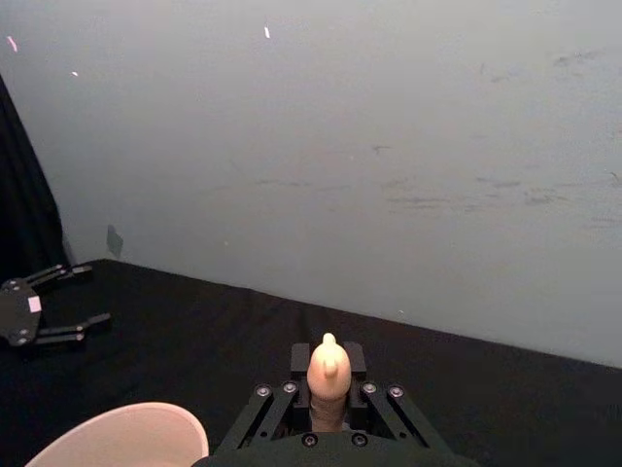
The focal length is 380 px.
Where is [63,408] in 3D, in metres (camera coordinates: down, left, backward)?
(0.192, 0.270, -0.418)

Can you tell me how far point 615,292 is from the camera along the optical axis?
13.79 inches

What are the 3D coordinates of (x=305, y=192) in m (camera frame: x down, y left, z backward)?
(-0.054, 0.004, -0.499)

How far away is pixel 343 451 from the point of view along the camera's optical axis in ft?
0.308

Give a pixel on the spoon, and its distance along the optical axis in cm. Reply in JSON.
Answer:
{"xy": [329, 375], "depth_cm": 13.1}

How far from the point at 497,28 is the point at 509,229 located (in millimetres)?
185

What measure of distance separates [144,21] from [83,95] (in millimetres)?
228

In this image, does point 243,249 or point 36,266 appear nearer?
point 243,249

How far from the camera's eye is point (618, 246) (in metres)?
0.337

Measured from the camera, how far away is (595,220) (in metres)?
0.340

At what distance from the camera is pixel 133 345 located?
1.668ft

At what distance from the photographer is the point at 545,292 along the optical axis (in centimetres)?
38.3

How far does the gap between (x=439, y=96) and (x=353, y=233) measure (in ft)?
0.616

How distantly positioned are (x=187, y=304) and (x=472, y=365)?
0.414 meters

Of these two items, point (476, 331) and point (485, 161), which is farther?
point (476, 331)

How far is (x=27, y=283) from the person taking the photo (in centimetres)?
37.6

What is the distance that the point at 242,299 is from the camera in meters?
0.587

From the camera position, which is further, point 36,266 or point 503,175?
point 36,266
